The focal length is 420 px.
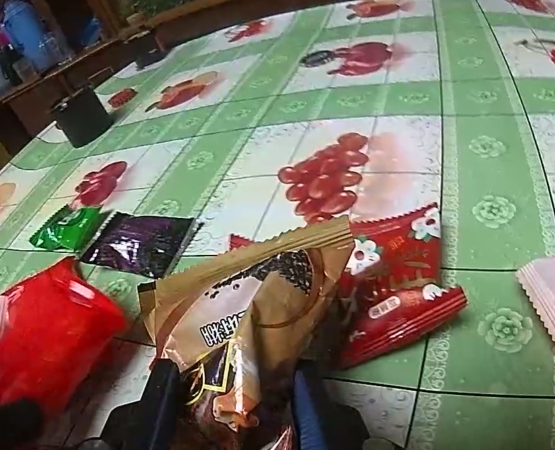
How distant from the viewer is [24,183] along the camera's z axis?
0.421 meters

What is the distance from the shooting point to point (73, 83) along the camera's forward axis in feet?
4.520

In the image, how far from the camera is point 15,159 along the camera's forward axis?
457 millimetres

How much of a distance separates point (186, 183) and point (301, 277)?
0.189m

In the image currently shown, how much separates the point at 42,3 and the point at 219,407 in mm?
1764

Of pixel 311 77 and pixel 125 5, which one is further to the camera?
pixel 125 5

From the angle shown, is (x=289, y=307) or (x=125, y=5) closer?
(x=289, y=307)

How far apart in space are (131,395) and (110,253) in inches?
3.74

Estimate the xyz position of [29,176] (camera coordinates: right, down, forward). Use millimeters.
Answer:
(-297, -65, 436)

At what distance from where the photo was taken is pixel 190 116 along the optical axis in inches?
14.99

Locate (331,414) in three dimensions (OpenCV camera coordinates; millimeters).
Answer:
(13, 44, 89)

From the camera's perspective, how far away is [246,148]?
29.6cm

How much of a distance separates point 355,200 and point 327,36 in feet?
1.032

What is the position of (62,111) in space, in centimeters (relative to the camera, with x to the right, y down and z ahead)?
(-23.5, -13.2, 40.5)

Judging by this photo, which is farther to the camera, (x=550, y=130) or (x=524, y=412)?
(x=550, y=130)

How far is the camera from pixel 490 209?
0.186 metres

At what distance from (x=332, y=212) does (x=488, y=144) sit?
10.7 centimetres

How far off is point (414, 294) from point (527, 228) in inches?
3.01

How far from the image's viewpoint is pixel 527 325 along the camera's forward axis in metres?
0.136

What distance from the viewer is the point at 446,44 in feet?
1.149

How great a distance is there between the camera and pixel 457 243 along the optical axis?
0.581 feet

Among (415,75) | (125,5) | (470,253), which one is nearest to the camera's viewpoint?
(470,253)

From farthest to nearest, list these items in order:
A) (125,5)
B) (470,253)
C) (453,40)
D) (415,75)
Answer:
(125,5), (453,40), (415,75), (470,253)
